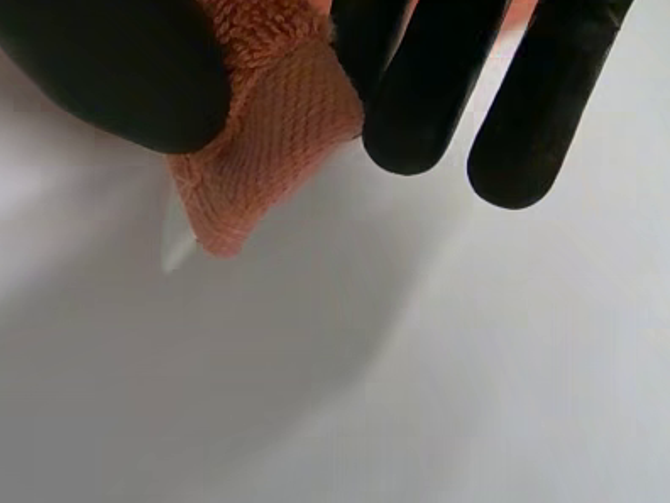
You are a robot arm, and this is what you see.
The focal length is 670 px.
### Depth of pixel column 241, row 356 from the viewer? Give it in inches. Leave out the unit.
7.4

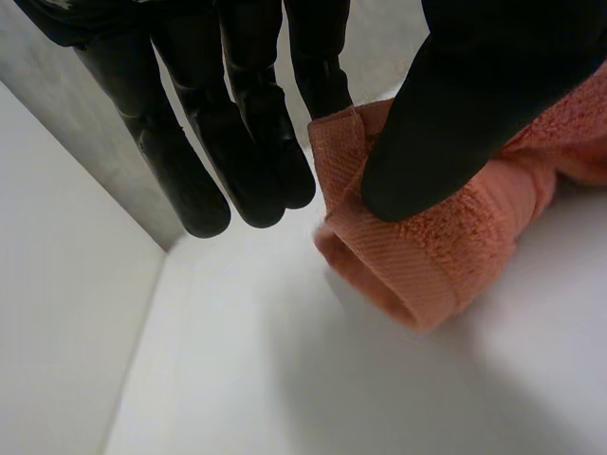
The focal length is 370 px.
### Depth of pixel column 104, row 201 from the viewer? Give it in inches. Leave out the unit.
20.4

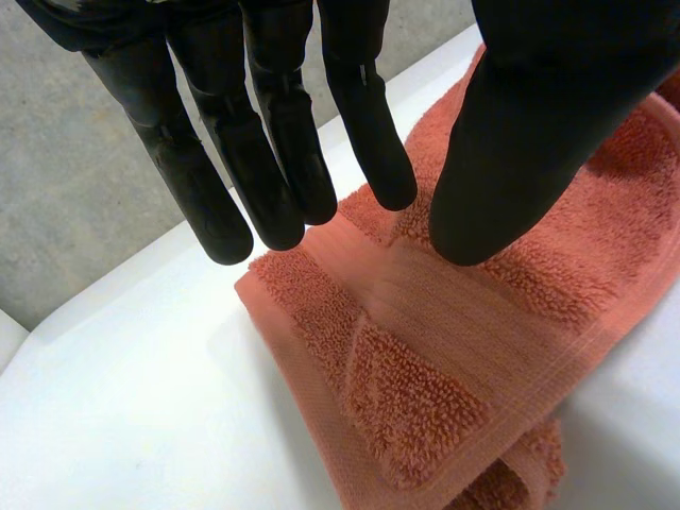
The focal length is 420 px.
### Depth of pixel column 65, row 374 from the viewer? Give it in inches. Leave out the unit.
13.2

